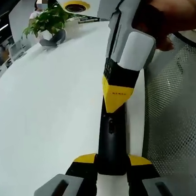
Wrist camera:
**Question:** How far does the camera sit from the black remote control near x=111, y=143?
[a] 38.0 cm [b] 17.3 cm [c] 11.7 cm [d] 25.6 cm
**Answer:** c

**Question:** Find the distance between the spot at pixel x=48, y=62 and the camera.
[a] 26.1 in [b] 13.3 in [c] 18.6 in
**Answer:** b

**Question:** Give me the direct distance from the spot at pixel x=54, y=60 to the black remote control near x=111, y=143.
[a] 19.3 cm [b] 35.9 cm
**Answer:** b

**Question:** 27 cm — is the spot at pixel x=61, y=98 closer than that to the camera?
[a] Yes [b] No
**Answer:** a

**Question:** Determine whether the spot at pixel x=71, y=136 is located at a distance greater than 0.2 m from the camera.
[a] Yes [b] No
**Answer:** b

